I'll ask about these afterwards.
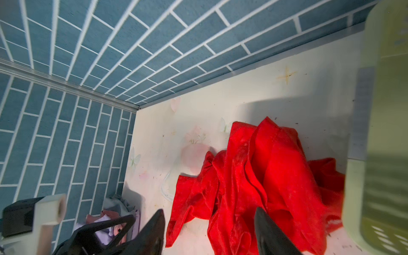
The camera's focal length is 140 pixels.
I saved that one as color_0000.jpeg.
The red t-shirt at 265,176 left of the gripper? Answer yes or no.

No

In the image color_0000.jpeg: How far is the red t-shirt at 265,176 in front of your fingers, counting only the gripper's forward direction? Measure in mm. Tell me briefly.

That'd be 75 mm.

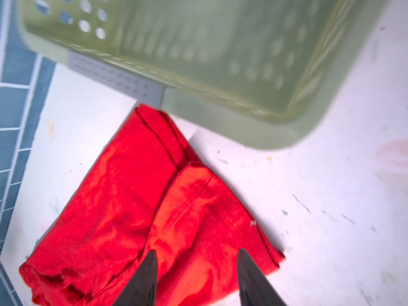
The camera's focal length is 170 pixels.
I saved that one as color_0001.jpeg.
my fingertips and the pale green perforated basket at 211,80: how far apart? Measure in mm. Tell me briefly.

Approximately 131 mm.

